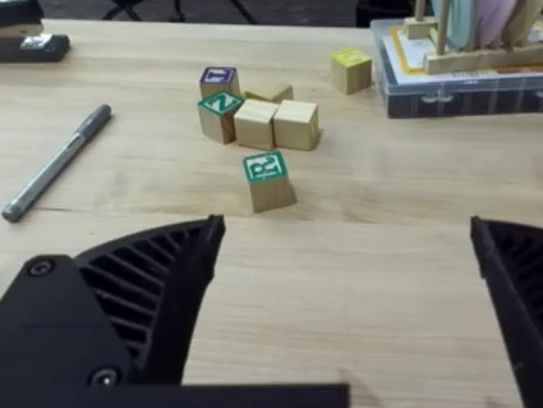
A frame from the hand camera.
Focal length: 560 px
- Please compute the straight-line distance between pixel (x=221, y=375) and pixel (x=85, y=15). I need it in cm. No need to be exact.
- roughly 277 cm
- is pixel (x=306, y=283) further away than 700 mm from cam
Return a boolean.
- false
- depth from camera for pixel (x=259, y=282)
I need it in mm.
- roughly 367 mm
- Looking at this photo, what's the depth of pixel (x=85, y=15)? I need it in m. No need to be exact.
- roughly 2.76 m
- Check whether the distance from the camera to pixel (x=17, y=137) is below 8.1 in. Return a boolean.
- false
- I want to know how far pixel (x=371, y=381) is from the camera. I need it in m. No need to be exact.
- roughly 0.31 m
